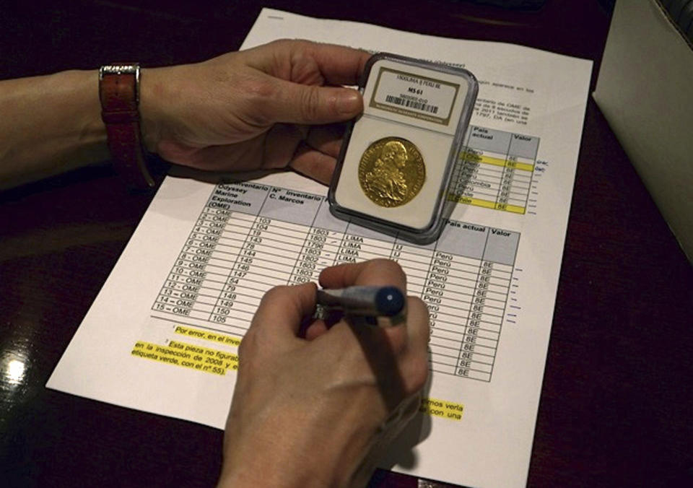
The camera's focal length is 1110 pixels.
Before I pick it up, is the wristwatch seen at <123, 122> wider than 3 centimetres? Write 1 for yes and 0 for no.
0
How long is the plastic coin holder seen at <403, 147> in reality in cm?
That's around 8.7 centimetres.
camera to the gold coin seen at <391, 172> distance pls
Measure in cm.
It's 55.3 centimetres away.
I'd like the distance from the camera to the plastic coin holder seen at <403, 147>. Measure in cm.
Roughly 55.5 centimetres from the viewpoint.
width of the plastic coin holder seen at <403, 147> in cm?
My estimate is 5.6 centimetres.
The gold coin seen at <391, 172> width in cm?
Looks like 3.5 centimetres.
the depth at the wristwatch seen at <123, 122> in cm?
Somewhere near 57.5 centimetres.
